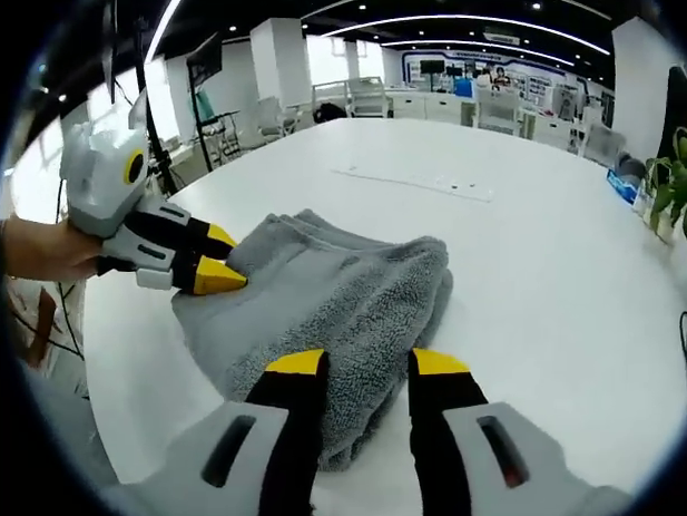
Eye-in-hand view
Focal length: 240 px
Estimate depth: the spot at pixel column 363, row 309. In millimetres, please.
Answer:
133
Is the spot at pixel column 504, row 299 more than 400 millimeters from where the picture was taken?
Answer:
Nope
Which of the spot at pixel column 326, row 397 and the spot at pixel column 291, row 71 is the camera farther from?
Answer:
spot at pixel column 291, row 71
What's the depth to the spot at pixel column 284, row 148? In millimetres, please.
Answer:
660
please estimate depth for the spot at pixel column 218, row 282
In millimetres, please.
Answer:
177
